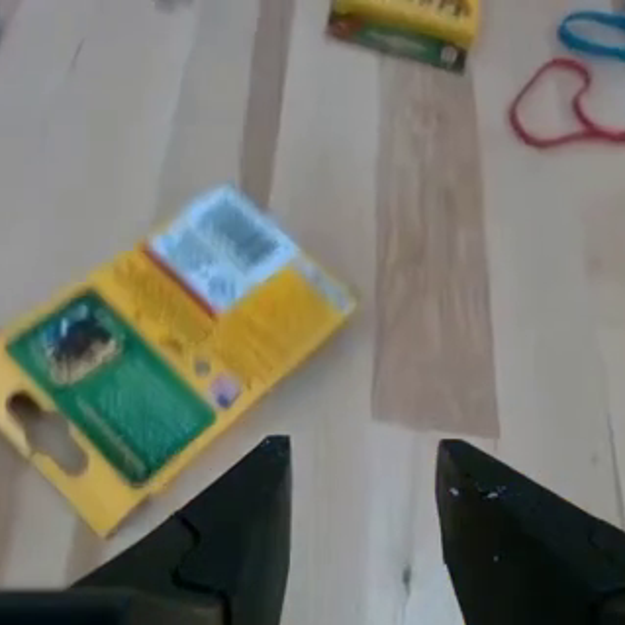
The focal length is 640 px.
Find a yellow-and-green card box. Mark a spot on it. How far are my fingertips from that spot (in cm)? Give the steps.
Where the fingertips would meet: at (366, 463), depth: about 10.9 cm
Yellow-and-green card box: at (163, 341), depth: about 20.3 cm
Ahead = object depth - fingertip depth = 20.3 - 10.9 = 9.4 cm
Right of the fingertips: about -5.6 cm
Down from the fingertips: about -2.3 cm
Distance = sqrt(ahead^2 + right^2 + down^2) = sqrt(9.4^2 + (-5.6)^2 + (-2.3)^2) = 11.2 cm
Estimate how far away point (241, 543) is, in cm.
6.8
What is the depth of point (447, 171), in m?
0.274
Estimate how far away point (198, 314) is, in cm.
21.0
